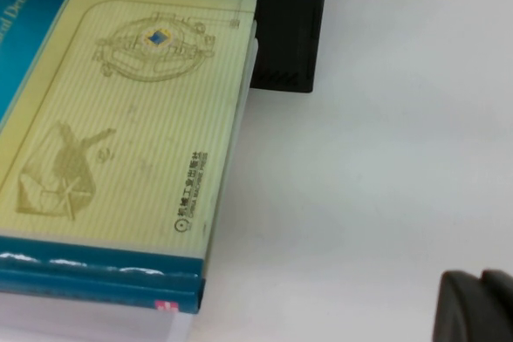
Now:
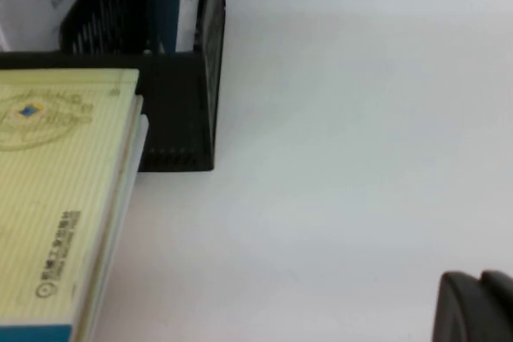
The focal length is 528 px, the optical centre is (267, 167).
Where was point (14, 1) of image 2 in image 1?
out of view
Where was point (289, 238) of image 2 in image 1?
[378, 173]
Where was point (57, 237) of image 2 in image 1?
[189, 177]
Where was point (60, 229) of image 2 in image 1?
[191, 168]
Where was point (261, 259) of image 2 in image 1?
[349, 190]
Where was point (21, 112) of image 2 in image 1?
[151, 38]
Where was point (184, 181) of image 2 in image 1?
[284, 100]
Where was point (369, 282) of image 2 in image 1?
[448, 226]
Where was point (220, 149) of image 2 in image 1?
[320, 70]
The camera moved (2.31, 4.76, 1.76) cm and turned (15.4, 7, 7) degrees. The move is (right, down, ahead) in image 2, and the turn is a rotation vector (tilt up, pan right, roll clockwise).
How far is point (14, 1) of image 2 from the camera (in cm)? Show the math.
In image 1: out of view, so can't triangulate
Depth ≈ 36.4 cm
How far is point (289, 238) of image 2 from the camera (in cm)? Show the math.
In image 1: (378, 173)
Lens distortion: small
Without the rotation = (378, 173) rotated by (-15.4, -7, -7) degrees = (323, 307)
Shift in y = 307 − 238 = 69 px
Pixels from centre = 307 − 167 = 140 px
Depth = (focal length × move down − pixels from centre × move ahead) / shift = (528 × 4.76 − 140 × 1.76) / 69 = (2513.28 − 246.4) / 69 = 2266.88 / 69 = 32.9 cm
